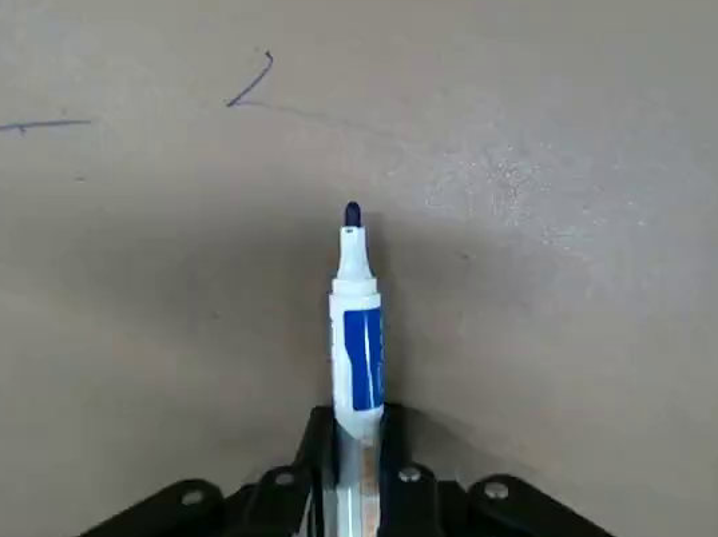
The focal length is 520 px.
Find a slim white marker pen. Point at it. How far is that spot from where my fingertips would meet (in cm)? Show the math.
Where the fingertips would meet: pixel (363, 430), depth ≈ 15.6 cm
Slim white marker pen: pixel (356, 299), depth ≈ 13.8 cm
Forward = object depth − fingertip depth = 13.8 − 15.6 = -1.8 cm
Right of the fingertips ≈ -0.1 cm
Down from the fingertips ≈ -4.1 cm
Total distance = √(forward² + right² + down²) = √((-1.8)² + (-0.1)² + (-4.1)²) = 4.5 cm
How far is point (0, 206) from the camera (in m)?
0.160
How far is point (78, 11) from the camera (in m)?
0.158
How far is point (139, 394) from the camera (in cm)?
15.9
